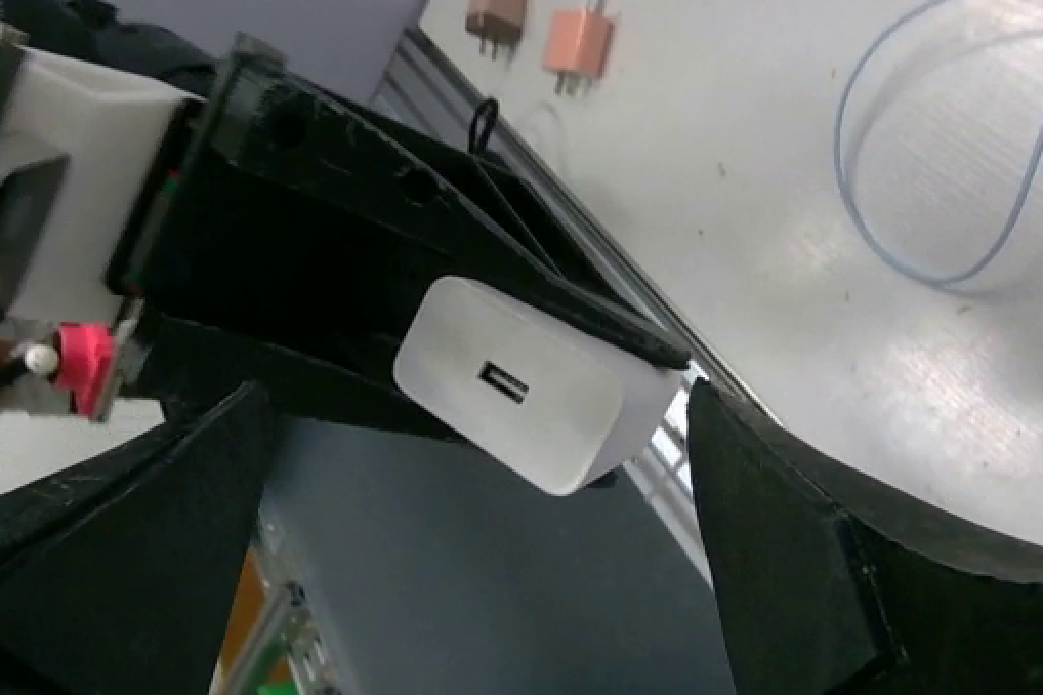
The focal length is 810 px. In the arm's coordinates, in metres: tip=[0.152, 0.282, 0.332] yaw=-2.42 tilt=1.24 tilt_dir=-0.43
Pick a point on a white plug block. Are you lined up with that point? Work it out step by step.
White plug block: pixel (550, 396)
Where the gripper would land, going straight down: (610, 404)
Error right in the picture ≈ -0.013 m
Error up in the picture ≈ 0.002 m
Picture right, in the arm's axes = (cos(yaw), sin(yaw)) = (cos(-2.42), sin(-2.42)) = (-0.751, -0.661)
Picture up, in the arm's axes = (-sin(yaw), cos(yaw)) = (0.661, -0.751)
Move = error right × picture right + error up × picture up = -0.013 × (-0.751, -0.661) + 0.002 × (0.661, -0.751) = (0.011, 0.007) m
Target = tip + move = (0.152, 0.282) + (0.011, 0.007) = (0.163, 0.289) m
Distance to move = √(0.011² + 0.007²) = 0.013 m
Lined up (within 0.02 m)? 0.013 < 0.02, so yes
